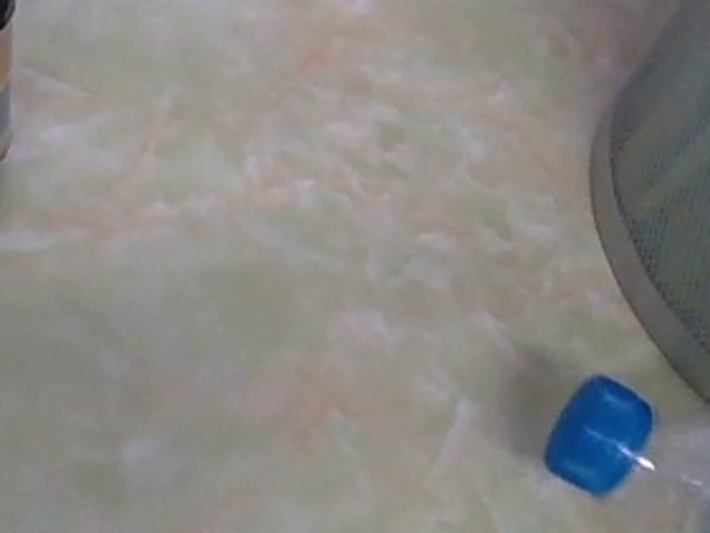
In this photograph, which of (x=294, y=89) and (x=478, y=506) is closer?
(x=478, y=506)

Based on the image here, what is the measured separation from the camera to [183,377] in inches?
11.09

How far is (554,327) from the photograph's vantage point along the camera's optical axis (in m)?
0.336

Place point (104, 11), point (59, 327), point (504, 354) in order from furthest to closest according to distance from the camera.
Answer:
point (104, 11)
point (504, 354)
point (59, 327)

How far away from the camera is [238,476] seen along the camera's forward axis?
0.270 m

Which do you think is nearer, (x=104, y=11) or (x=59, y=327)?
(x=59, y=327)

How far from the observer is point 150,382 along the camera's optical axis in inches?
10.94

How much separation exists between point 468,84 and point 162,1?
11.5 cm

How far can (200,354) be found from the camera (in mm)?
287

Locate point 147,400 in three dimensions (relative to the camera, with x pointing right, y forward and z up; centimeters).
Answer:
(-5.4, 27.5, -3.6)

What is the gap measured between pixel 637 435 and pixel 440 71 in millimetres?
177

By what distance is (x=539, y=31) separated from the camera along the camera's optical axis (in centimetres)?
42.3

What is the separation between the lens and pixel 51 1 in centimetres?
34.2

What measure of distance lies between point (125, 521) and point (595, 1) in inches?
12.41

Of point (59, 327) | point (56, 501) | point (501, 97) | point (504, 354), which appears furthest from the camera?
point (501, 97)

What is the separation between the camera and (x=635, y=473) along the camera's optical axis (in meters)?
0.278

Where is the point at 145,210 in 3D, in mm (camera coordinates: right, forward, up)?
(-61, 308, 16)

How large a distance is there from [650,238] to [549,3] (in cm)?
14.4

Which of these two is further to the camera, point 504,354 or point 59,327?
point 504,354

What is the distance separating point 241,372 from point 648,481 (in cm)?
12.1

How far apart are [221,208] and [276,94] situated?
0.055 meters

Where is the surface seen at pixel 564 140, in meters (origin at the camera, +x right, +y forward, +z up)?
(0.084, 0.390, 0.050)

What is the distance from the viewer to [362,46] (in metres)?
0.380
